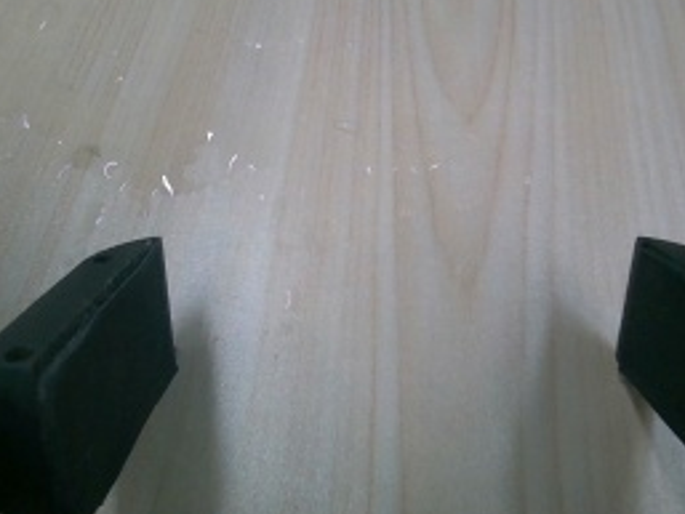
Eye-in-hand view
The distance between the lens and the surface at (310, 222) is 5 in.
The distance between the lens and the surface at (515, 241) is 5 in.
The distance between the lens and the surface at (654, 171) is 5 in.
